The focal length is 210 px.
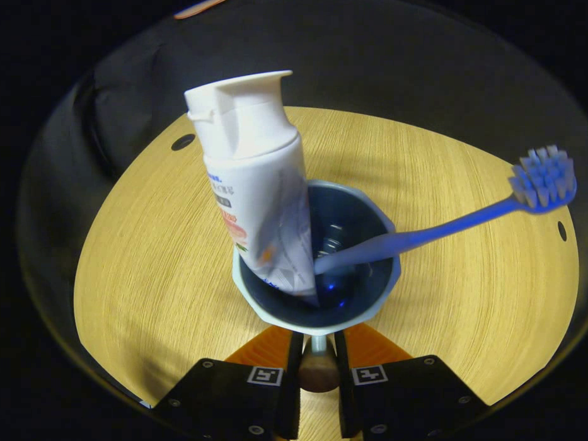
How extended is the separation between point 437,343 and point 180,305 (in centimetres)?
30.4

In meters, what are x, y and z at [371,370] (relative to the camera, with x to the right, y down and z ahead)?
(0.031, 0.072, 0.058)

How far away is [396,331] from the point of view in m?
0.156

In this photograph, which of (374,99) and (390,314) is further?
(374,99)

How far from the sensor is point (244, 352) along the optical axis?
0.278 ft

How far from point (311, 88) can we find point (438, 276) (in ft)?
1.269

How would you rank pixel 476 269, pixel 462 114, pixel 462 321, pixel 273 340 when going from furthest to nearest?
pixel 462 114 → pixel 476 269 → pixel 462 321 → pixel 273 340

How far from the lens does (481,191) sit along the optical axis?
21.3cm

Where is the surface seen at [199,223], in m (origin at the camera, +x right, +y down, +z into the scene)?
(-0.126, 0.004, 0.247)

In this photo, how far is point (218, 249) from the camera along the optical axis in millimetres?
226

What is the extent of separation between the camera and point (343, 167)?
0.270 m

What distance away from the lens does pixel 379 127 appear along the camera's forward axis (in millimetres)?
305

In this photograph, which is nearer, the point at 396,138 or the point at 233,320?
the point at 233,320

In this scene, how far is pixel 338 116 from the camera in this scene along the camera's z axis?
1.089ft

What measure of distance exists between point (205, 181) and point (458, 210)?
0.372m

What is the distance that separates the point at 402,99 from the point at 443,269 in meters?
0.306

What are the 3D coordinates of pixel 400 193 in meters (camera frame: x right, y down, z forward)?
(0.138, -0.042, 0.235)

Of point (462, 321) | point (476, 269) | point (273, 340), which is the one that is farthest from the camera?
point (476, 269)

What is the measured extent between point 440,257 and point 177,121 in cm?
67.4

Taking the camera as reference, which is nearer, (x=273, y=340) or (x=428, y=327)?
(x=273, y=340)

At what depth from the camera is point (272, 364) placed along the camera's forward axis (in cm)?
7.5

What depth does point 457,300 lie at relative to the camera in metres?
0.155

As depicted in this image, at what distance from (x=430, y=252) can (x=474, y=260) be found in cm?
7.3
